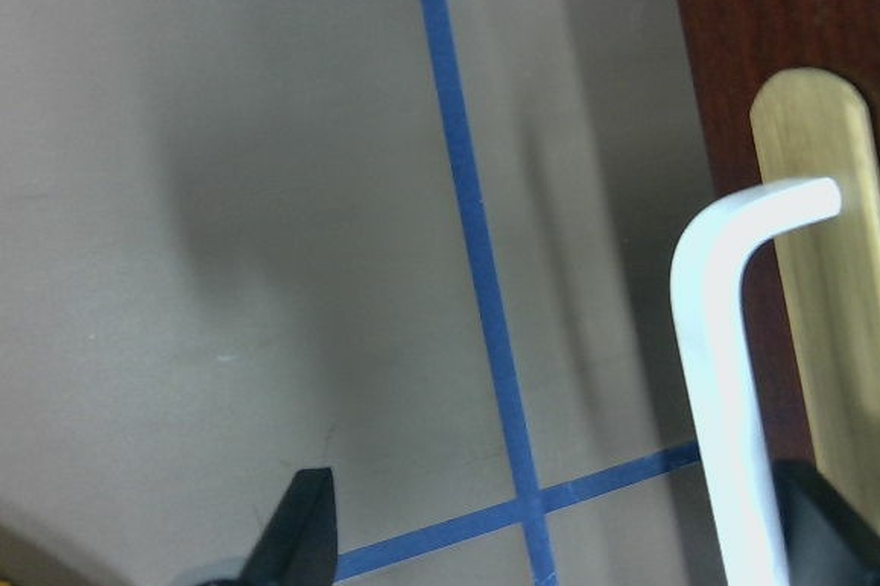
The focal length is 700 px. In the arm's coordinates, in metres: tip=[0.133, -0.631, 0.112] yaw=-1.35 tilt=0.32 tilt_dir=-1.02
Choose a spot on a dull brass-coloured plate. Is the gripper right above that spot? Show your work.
Dull brass-coloured plate: pixel (836, 318)
Going straight down, the gripper lands at: (436, 375)
Gap right in the image ≈ 0.054 m
Gap up in the image ≈ 0.037 m
Image right, in the arm's axes = (cos(yaw), sin(yaw)) = (cos(-1.35), sin(-1.35)) = (0.219, -0.976)
Image up, in the arm's axes = (-sin(yaw), cos(yaw)) = (0.976, 0.219)
Move = gap right × image right + gap up × image up = 0.054 × (0.219, -0.976) + 0.037 × (0.976, 0.219) = (0.048, -0.045) m
Target = tip + move = (0.133, -0.631) + (0.048, -0.045) = (0.181, -0.676) m
Length of the move = √(0.048² + (-0.045)²) = 0.066 m
Lined up (within 0.02 m)? 0.066 ≥ 0.02, so no
